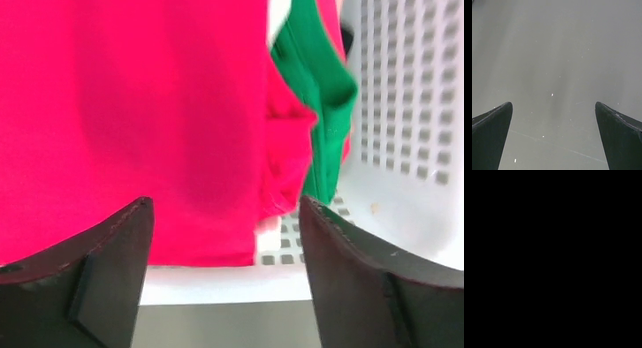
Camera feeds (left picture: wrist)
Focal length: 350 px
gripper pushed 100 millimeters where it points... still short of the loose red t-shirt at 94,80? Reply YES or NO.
NO
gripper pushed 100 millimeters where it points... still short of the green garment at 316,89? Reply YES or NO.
NO
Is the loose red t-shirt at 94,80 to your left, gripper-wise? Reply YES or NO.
YES
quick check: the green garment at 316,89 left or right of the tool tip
Right.
